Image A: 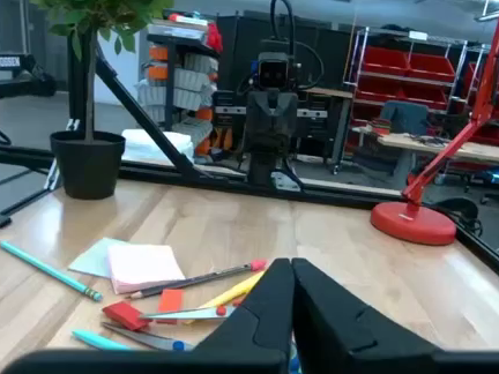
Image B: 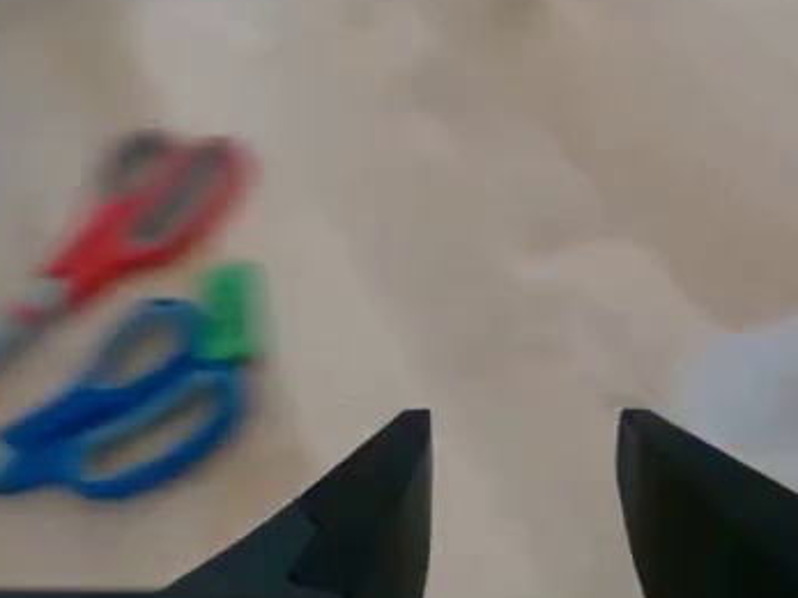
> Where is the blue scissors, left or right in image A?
left
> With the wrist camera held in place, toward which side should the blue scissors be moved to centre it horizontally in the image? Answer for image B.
right
